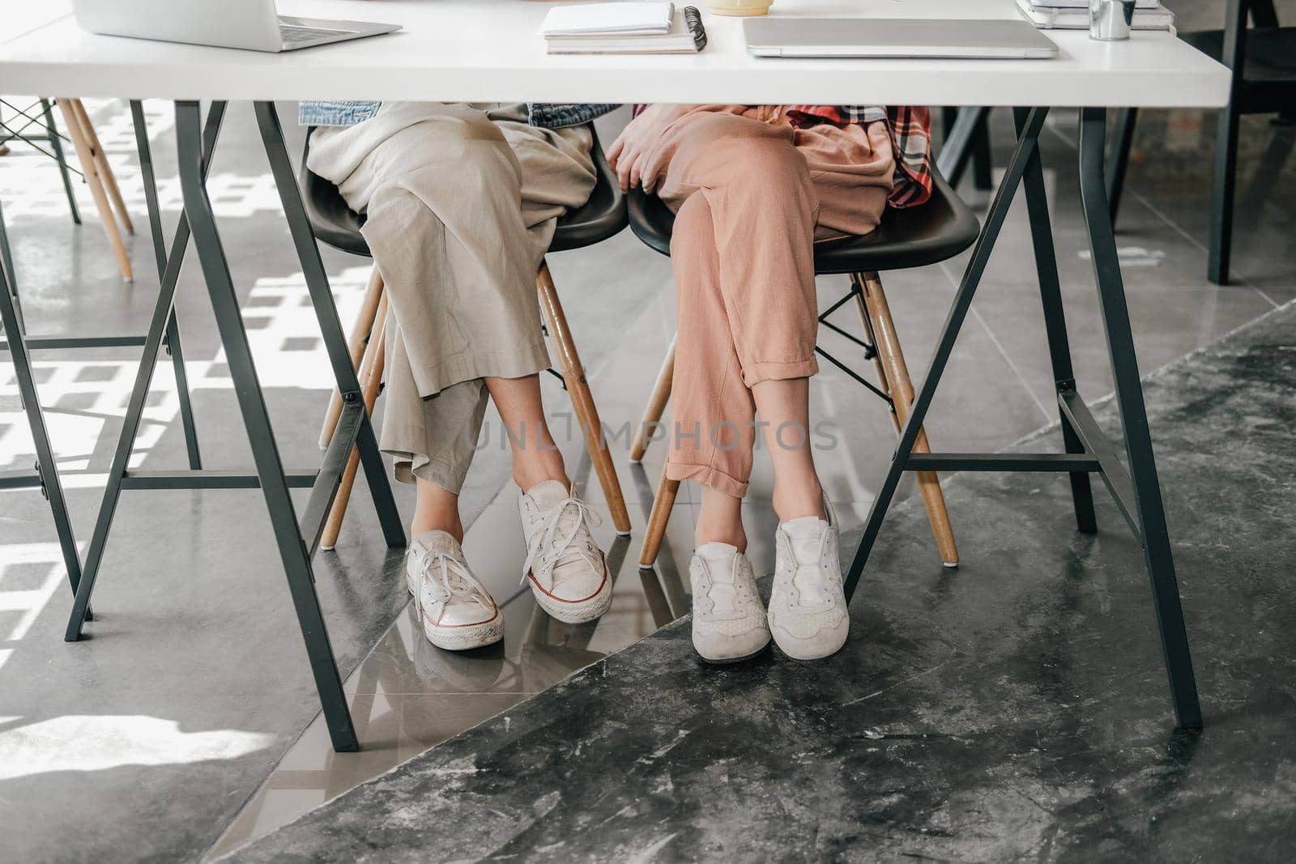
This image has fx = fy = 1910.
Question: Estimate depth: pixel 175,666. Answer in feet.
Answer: 7.6 feet

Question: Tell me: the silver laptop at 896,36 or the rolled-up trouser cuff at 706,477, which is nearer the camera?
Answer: the silver laptop

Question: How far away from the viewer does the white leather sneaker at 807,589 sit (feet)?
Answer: 7.4 feet

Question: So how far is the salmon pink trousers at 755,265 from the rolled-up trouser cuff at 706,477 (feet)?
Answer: 0.9 feet

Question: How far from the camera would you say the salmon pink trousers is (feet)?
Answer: 7.3 feet

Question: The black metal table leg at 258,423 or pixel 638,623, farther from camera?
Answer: pixel 638,623

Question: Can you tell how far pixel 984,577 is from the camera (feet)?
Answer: 8.1 feet

